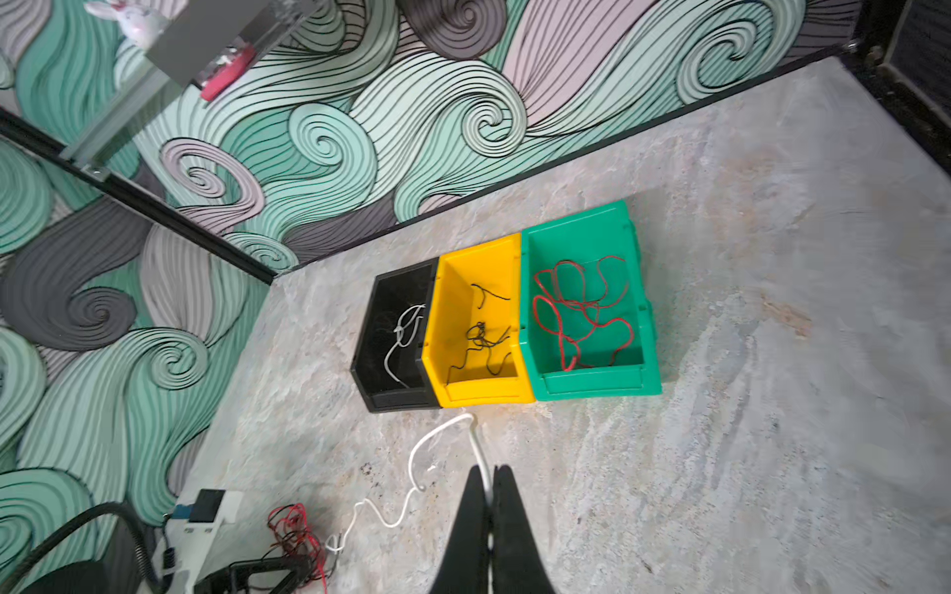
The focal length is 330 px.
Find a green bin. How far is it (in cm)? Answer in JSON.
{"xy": [596, 233], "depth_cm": 38.6}
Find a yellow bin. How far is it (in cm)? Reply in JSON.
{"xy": [477, 314], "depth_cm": 47.9}
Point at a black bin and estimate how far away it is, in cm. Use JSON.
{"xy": [401, 287], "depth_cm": 51.6}
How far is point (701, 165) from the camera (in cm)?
42.4
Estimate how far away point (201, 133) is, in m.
0.593
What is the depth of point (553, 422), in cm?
36.1
